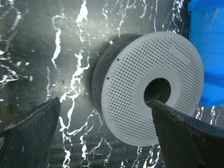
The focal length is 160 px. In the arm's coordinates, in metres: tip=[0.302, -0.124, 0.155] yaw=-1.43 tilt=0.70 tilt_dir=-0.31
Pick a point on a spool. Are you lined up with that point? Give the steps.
Spool: at (152, 88)
Spot straight below the gripper: (78, 73)
Gap right in the picture ≈ 0.146 m
Gap up in the picture ≈ -0.038 m
Picture right, in the arm's axes = (cos(yaw), sin(yaw)) = (cos(-1.43), sin(-1.43)) = (0.140, -0.990)
Picture up, in the arm's axes = (-sin(yaw), cos(yaw)) = (0.990, 0.140)
Move = gap right × picture right + gap up × picture up = 0.146 × (0.140, -0.990) + (-0.038) × (0.990, 0.140) = (-0.017, -0.150) m
Target = tip + move = (0.302, -0.124) + (-0.017, -0.150) = (0.285, -0.274) m
Distance to move = √((-0.017)² + (-0.150)²) = 0.151 m
Lined up (within 0.02 m)? 0.151 ≥ 0.02, so no
